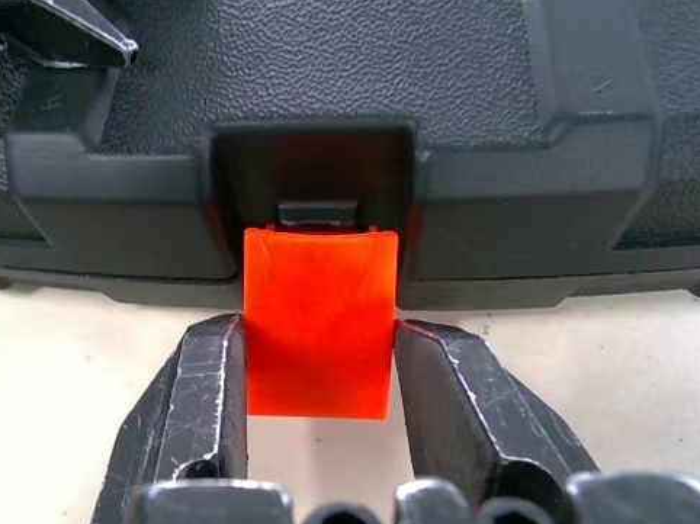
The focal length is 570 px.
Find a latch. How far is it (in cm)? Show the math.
Location: (315, 321)
Opposite edges: (317, 417), (321, 233)
Apparent size = √((321 − 317)² + (417 − 233)²) = 184 px
Real size ≈ 3.4 cm
Distance from the camera = focal length × real size / apparent size = 570 × 3.4 / 184 = 10.5 cm
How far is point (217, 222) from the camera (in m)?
0.102
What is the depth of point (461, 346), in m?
0.082
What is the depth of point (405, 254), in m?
0.105
